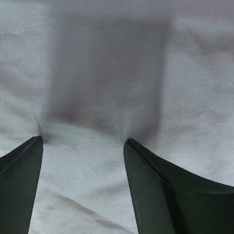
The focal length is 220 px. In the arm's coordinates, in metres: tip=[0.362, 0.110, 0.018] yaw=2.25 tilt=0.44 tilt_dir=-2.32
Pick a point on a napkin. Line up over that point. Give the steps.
Napkin: at (89, 60)
Spot straight below the gripper: (84, 138)
Gap right in the image ≈ 0.004 m
Gap up in the image ≈ 0.054 m
Image right, in the arm's axes = (cos(yaw), sin(yaw)) = (cos(2.25), sin(2.25)) = (-0.628, 0.778)
Image up, in the arm's axes = (-sin(yaw), cos(yaw)) = (-0.778, -0.628)
Move = gap right * image right + gap up * image up = 0.004 * (-0.628, 0.778) + 0.054 * (-0.778, -0.628) = (-0.045, -0.031) m
New position = tip + move = (0.362, 0.110) + (-0.045, -0.031) = (0.317, 0.079) m
Distance to move = sqrt((-0.045)^2 + (-0.031)^2) = 0.055 m
Already lined up (within 0.02 m)? 0.055 >= 0.02, so no
